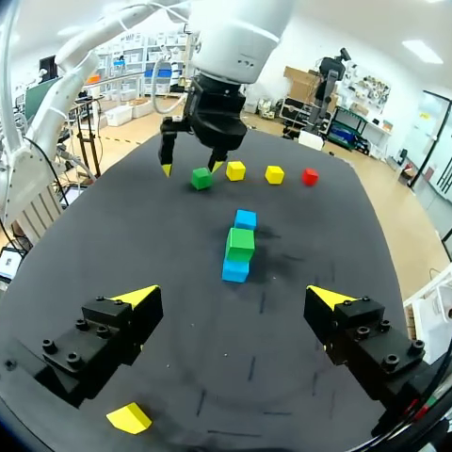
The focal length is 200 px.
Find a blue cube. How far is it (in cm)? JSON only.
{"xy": [235, 272], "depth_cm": 24.4}
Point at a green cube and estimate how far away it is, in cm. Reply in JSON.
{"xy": [241, 242], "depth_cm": 23.5}
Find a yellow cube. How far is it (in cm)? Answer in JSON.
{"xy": [275, 174], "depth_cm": 43.3}
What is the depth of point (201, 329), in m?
0.20
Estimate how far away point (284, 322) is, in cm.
22.9
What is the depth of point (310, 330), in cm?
22.5
